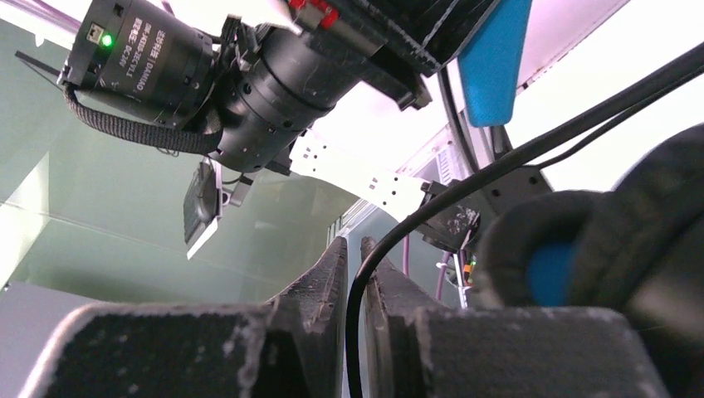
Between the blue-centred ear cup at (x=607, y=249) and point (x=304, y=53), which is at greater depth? point (x=304, y=53)
